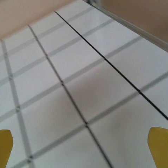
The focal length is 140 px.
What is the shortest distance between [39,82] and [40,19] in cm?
28.0

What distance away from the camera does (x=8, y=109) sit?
0.870ft

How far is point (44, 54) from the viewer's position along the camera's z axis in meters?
0.343

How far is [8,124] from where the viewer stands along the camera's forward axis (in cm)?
24.5

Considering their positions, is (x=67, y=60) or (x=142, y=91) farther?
(x=67, y=60)

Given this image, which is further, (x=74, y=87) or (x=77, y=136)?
(x=74, y=87)

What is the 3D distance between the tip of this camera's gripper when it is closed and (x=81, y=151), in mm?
116

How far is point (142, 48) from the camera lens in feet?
0.918

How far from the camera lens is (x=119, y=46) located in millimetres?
298

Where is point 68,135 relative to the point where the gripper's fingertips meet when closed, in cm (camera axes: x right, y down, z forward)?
(-2.1, 4.3, 11.7)

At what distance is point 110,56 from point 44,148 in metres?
0.208

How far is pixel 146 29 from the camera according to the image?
35.5cm

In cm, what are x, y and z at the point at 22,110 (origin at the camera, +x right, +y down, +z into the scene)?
(-11.7, 5.0, 25.6)

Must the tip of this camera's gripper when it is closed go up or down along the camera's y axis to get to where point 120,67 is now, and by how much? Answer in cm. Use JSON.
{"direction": "up", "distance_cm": 6.7}

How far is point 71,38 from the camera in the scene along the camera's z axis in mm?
355

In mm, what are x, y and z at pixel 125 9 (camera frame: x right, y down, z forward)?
(116, -208, 391)

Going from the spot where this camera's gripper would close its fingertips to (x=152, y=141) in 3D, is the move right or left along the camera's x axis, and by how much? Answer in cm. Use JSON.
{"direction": "right", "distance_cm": 4.7}

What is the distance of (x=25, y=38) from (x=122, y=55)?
0.977 ft

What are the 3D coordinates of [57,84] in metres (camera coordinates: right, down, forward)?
(-0.053, 0.000, 0.275)

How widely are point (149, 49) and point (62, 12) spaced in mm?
315

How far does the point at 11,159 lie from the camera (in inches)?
8.11

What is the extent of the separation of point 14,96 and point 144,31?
34.8 cm

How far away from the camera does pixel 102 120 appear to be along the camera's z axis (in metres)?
0.213

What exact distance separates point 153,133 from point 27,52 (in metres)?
0.360

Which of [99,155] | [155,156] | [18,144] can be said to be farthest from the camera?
[18,144]

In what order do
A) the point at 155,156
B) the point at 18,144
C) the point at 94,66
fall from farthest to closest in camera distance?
the point at 94,66, the point at 18,144, the point at 155,156

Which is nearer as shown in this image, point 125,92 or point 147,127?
point 147,127
